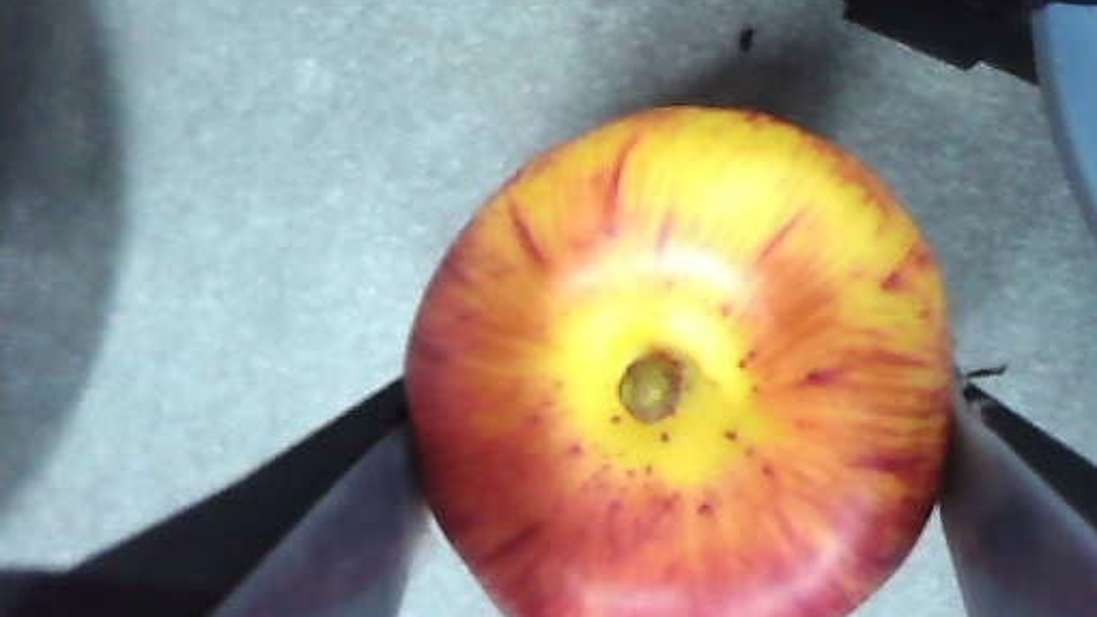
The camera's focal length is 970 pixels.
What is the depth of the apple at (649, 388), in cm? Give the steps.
Physical size: about 6.3 cm
Endpoints: (409, 409), (949, 364)
Size in pixels = sqrt((949 - 409)^2 + (409 - 364)^2) = 542 px
Distance = focal length * physical size / size in pixels = 970 * 6.3 / 542 = 11.3 cm
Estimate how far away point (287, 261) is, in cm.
17.2
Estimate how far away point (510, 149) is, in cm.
17.0
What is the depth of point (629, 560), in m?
0.109
